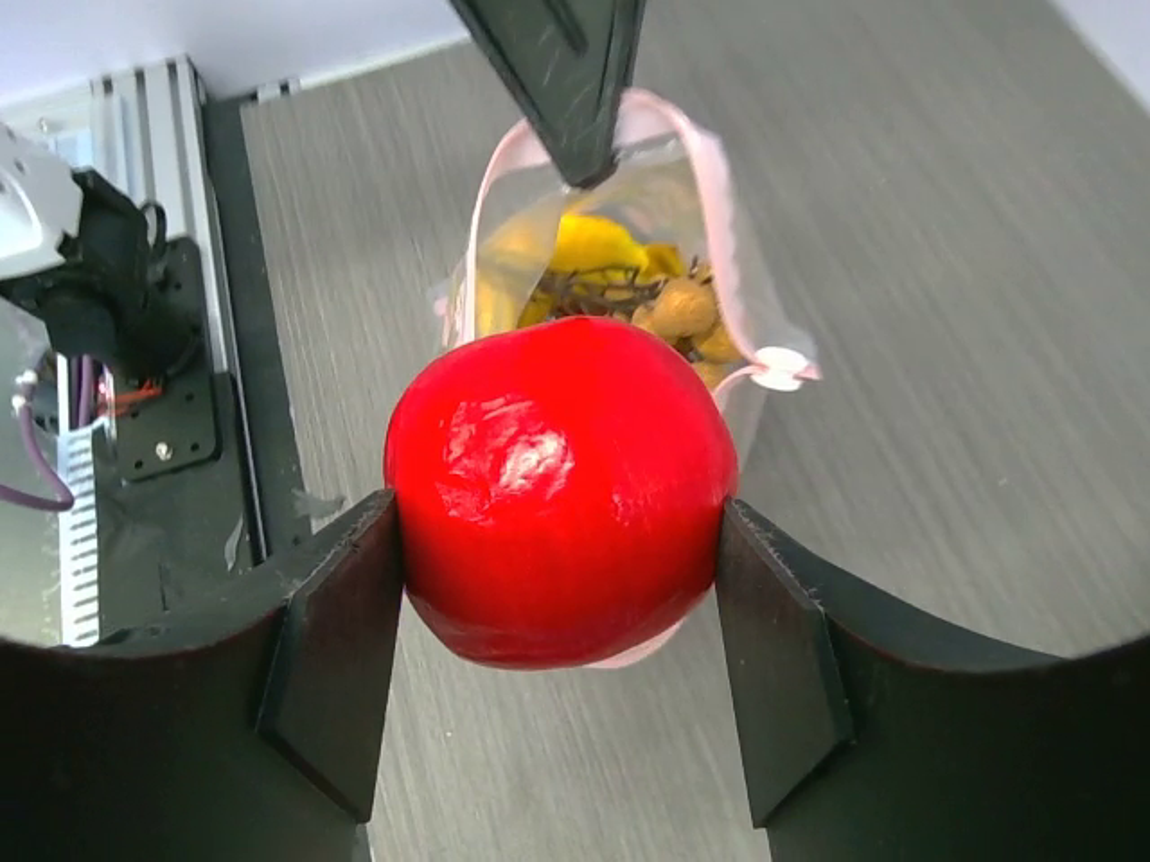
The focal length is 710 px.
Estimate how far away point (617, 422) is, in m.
0.126
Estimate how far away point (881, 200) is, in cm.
53.4
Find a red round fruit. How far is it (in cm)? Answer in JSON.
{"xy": [561, 466], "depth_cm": 12.1}
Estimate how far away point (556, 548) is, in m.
0.120
